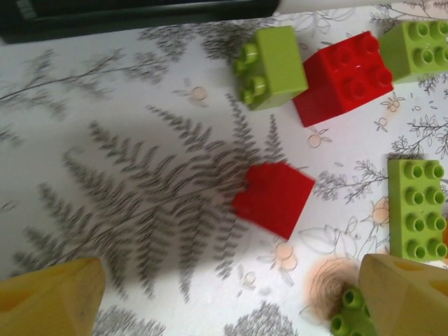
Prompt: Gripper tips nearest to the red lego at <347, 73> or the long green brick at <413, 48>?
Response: the red lego

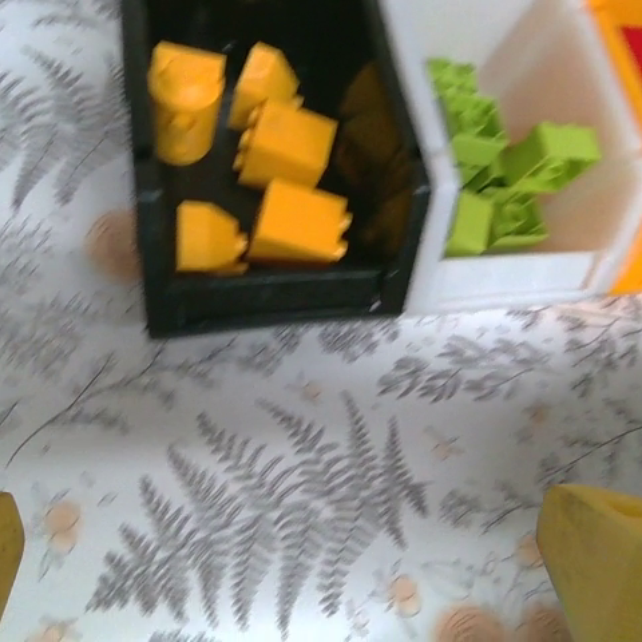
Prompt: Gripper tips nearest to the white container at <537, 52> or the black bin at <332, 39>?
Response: the black bin

